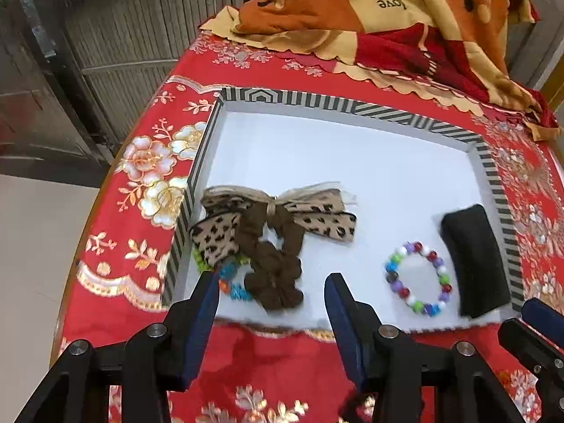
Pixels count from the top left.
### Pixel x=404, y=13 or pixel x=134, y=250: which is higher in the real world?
pixel x=404, y=13

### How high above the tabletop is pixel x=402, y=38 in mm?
38

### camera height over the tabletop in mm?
221

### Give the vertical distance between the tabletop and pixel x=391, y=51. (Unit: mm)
30

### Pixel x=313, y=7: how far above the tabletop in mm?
58

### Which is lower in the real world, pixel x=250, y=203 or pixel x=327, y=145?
pixel x=327, y=145

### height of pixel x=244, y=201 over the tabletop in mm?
28

